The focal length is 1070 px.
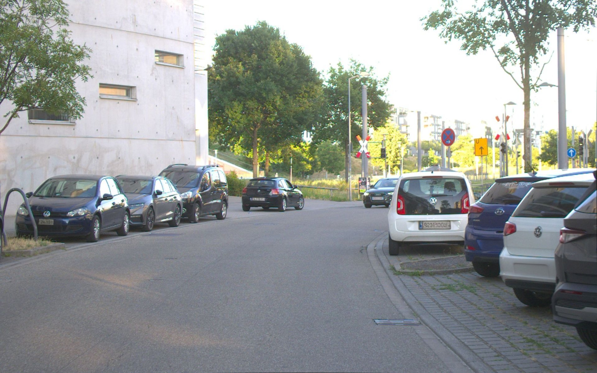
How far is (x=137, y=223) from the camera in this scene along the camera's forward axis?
85.5 feet

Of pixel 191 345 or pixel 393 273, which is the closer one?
pixel 191 345

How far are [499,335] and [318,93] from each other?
58.4 meters

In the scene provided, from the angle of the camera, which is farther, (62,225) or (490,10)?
(62,225)

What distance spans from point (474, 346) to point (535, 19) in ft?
30.2

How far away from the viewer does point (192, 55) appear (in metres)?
43.4

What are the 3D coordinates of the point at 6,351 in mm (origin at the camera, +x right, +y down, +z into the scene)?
(-2521, 1455, 9255)

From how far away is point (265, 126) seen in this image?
6848cm

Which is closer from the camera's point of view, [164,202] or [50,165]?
[164,202]

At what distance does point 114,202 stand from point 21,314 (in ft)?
42.0

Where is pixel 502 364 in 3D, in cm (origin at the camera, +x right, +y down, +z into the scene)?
(170, 149, 880)

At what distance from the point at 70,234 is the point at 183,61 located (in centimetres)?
2155

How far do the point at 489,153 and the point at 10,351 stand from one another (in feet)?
121

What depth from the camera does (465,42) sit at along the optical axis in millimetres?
17298

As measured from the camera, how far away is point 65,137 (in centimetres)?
3682

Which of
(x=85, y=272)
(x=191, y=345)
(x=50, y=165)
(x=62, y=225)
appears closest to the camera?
(x=191, y=345)

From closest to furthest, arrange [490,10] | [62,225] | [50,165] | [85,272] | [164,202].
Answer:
[85,272] → [490,10] → [62,225] → [164,202] → [50,165]

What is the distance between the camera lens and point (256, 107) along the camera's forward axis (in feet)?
217

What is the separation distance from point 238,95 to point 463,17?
47.7 metres

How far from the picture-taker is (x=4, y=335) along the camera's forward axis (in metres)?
10.1

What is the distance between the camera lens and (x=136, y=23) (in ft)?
131

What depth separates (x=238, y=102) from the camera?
64412mm

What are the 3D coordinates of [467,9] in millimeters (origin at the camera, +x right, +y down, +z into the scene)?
(2839, -2853, 17690)
